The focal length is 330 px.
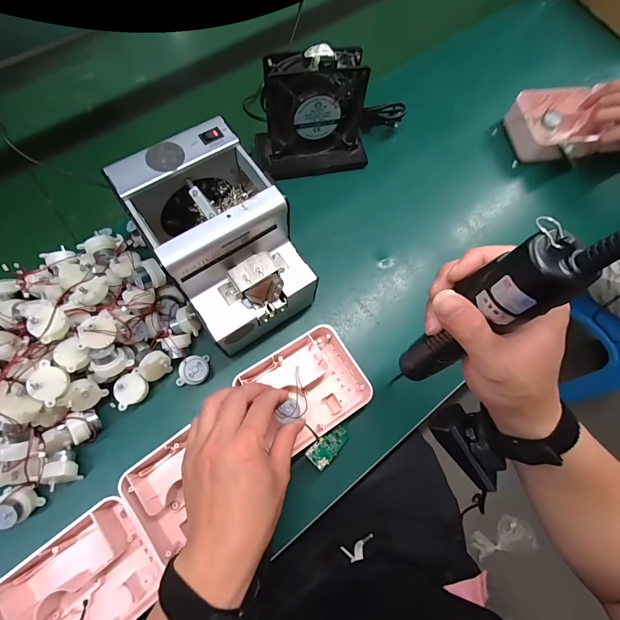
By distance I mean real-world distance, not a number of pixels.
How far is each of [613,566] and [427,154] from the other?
525 millimetres

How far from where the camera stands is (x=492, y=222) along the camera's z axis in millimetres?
480

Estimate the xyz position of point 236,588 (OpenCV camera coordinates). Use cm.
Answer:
(-5.1, 19.3, 23.1)

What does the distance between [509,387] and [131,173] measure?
348 millimetres

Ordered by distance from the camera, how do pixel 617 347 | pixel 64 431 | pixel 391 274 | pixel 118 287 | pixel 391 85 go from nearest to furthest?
pixel 64 431 → pixel 118 287 → pixel 391 274 → pixel 391 85 → pixel 617 347

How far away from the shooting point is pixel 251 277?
0.323 m

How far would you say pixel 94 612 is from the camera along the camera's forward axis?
1.013 feet

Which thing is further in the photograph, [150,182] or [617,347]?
[617,347]

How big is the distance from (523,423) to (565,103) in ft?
1.787

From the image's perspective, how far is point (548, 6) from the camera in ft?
2.116

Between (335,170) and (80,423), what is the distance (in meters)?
0.446

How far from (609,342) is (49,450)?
105.2cm

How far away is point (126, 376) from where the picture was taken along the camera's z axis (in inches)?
14.24

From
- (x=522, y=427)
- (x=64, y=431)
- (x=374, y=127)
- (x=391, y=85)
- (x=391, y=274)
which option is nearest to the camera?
(x=522, y=427)

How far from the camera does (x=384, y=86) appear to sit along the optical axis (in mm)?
642

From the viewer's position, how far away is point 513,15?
665mm

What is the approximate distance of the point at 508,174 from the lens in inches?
20.34

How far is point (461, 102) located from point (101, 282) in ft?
2.081

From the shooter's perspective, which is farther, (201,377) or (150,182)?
(201,377)

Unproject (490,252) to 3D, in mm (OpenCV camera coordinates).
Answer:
(119, -38, 220)

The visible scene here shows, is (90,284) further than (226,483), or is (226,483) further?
(90,284)

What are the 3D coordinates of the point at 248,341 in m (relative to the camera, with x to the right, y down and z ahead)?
(-0.073, 0.037, 0.392)

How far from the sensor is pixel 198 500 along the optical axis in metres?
0.254
